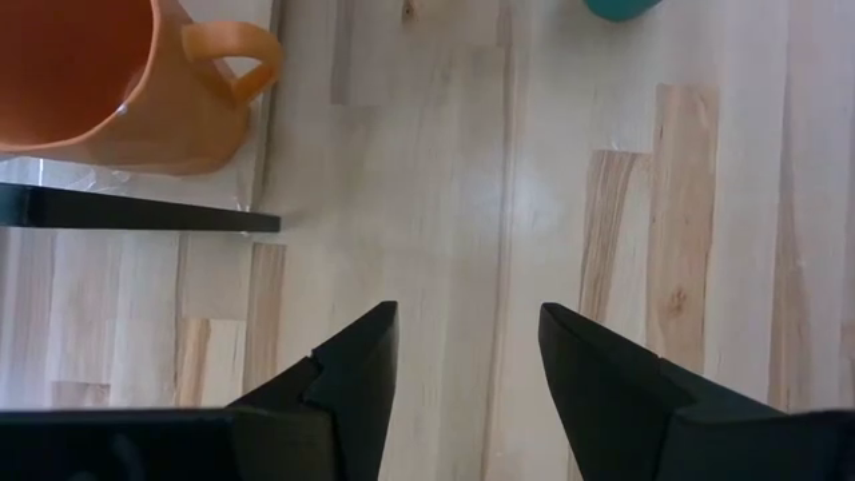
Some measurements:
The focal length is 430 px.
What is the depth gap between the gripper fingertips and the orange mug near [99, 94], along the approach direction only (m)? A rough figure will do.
approx. 0.13m
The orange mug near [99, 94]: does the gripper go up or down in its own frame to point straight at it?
up
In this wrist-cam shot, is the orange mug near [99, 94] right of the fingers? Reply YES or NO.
NO
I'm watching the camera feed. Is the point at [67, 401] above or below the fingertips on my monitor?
below
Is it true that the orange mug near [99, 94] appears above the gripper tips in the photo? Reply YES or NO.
YES
